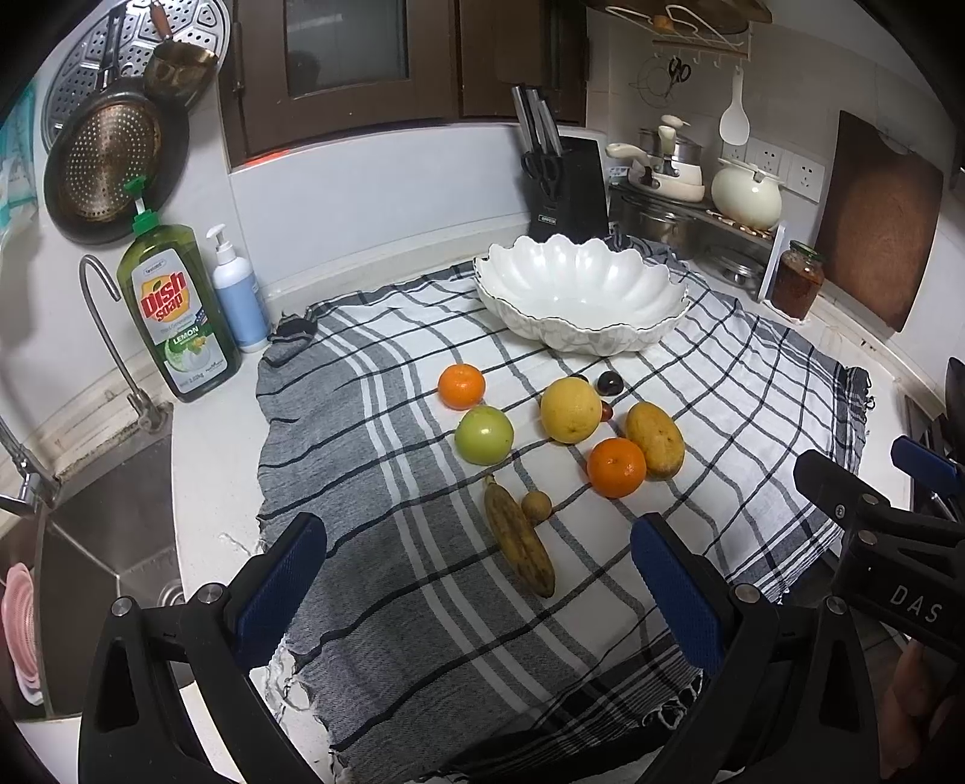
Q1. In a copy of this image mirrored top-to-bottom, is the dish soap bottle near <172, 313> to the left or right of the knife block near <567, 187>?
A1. left

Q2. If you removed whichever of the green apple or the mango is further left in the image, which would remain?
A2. the mango

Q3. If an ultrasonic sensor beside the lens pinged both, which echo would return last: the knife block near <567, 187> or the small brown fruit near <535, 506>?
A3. the knife block

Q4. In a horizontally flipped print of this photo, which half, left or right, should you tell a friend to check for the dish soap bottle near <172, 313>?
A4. right

